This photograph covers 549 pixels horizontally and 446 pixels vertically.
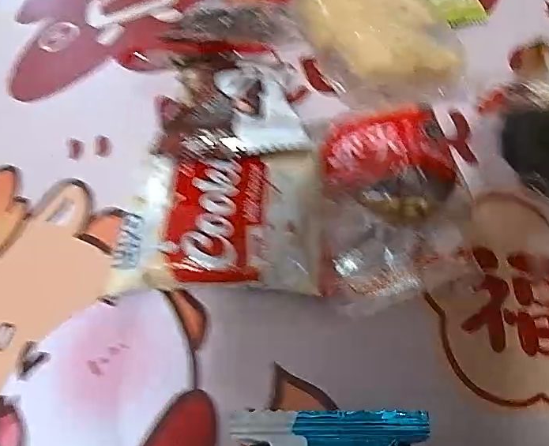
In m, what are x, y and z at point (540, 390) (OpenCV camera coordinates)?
(0.089, 0.052, 0.138)

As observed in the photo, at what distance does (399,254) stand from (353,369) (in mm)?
41

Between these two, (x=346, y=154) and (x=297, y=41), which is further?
(x=297, y=41)

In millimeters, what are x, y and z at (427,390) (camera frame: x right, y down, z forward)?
(49, 52, 142)

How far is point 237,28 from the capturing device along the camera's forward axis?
0.218 m

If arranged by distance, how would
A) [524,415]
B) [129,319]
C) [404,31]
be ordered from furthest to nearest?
1. [404,31]
2. [129,319]
3. [524,415]

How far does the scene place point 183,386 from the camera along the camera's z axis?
15.0 cm

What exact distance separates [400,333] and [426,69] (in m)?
0.112

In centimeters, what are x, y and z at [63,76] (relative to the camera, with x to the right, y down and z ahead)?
(-11.8, -8.8, 24.9)

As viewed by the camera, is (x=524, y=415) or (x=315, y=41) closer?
(x=524, y=415)

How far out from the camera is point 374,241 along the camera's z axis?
0.521 feet

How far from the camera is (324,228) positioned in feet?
0.536

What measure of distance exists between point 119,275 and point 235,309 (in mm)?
45

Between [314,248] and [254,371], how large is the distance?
1.77 inches

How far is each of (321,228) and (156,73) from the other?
0.133 meters

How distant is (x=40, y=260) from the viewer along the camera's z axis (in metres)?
0.183

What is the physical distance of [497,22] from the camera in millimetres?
249

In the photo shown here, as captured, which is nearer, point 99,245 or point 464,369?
point 464,369

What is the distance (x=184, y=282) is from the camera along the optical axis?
158 mm

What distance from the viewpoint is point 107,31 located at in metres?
0.268

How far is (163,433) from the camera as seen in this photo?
0.465 ft

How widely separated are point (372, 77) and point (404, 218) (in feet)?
0.231

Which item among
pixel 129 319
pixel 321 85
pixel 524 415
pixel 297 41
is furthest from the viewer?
pixel 297 41
